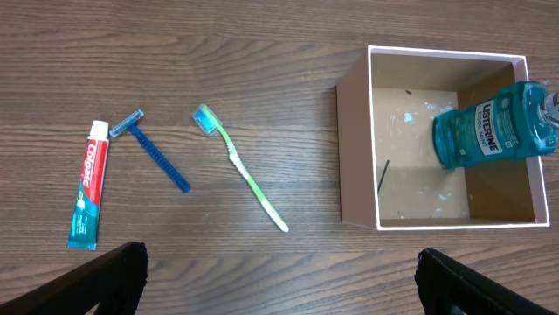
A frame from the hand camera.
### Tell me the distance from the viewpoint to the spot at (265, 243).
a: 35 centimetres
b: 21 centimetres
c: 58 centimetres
a

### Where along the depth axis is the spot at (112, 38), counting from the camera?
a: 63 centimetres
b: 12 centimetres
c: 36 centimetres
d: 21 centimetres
c

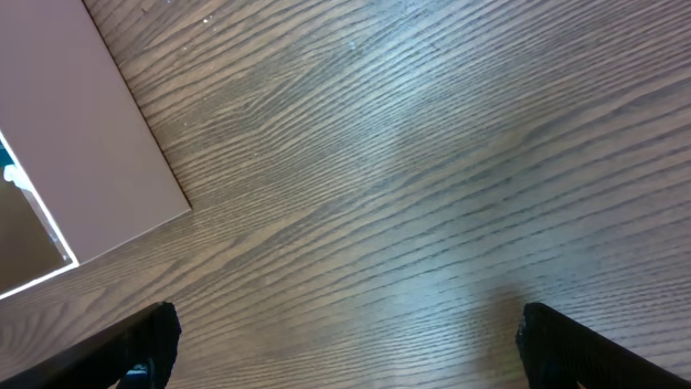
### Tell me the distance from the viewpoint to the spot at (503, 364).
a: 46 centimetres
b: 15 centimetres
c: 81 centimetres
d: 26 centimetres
d

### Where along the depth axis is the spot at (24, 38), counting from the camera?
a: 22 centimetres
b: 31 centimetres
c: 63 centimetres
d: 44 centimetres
a

